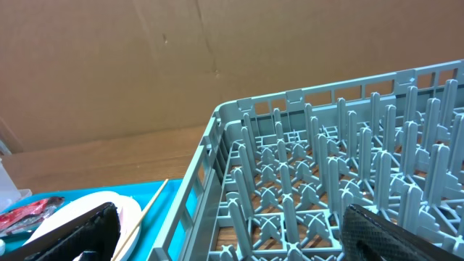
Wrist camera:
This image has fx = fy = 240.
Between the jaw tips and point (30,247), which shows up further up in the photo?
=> the jaw tips
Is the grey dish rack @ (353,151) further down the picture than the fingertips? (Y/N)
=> N
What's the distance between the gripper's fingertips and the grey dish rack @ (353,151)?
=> ~0.327 m
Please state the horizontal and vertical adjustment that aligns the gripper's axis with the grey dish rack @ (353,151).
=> right: 0.188 m, down: 0.109 m
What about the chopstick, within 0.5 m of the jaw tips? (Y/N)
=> Y
